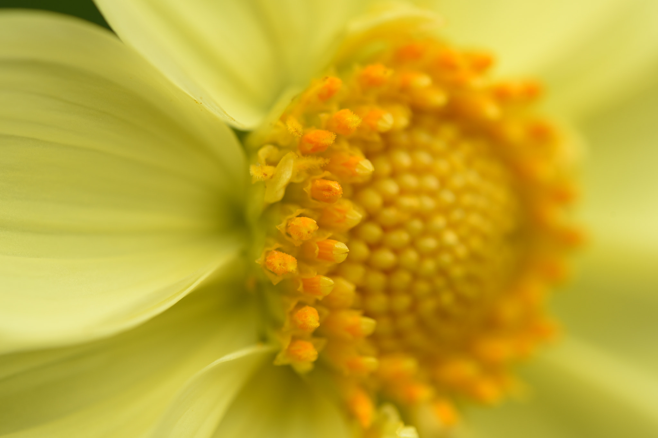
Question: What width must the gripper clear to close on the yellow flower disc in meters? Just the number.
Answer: 0.020

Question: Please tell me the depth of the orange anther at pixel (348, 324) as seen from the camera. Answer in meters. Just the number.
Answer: 0.049

